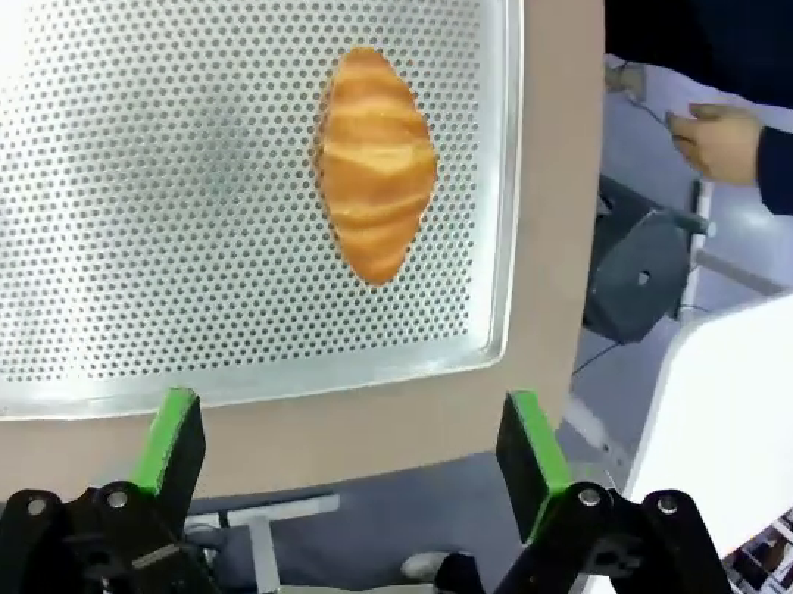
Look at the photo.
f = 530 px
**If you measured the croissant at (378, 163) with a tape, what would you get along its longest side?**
about 127mm

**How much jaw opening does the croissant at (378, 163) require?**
about 72mm

